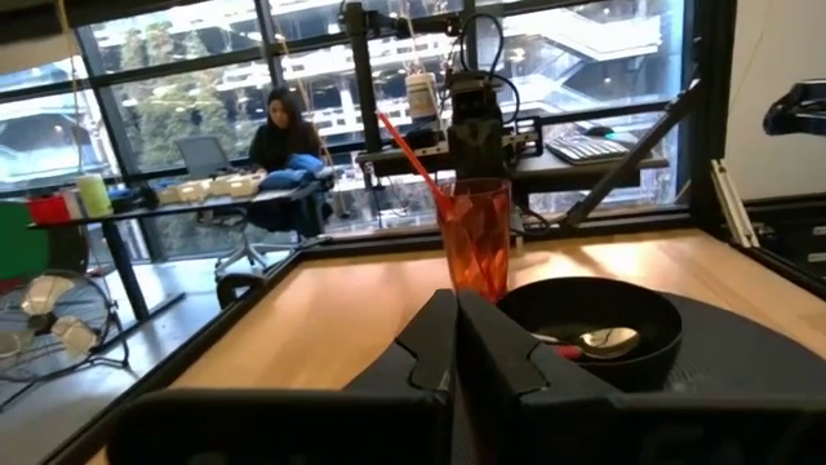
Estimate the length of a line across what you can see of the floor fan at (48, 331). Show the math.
True size ≈ 53.2 cm
Edge pixels: (31, 282), (63, 374)
Apparent size = √((63 - 31)² + (374 - 282)²) = 97 px
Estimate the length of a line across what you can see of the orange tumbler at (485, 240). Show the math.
True size ≈ 7.5 cm
Edge pixels: (443, 240), (509, 240)
Apparent size = 509 - 443 = 66 px
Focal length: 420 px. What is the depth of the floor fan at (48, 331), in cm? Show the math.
Distance from the camera = focal length × true size / apparent size = 420 × 53.2 / 97 = 230.4 cm
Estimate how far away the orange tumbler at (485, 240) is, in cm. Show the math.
Distance from the camera = focal length × true size / apparent size = 420 × 7.5 / 66 = 47.7 cm
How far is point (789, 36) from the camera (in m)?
0.766
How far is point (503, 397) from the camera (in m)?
0.065
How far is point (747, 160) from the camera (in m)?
0.846
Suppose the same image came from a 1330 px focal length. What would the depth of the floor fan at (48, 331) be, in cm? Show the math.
Distance from the camera = focal length × true size / apparent size = 1330 × 53.2 / 97 = 729.4 cm
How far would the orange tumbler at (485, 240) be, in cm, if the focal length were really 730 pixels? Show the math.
Distance from the camera = focal length × true size / apparent size = 730 × 7.5 / 66 = 83.0 cm
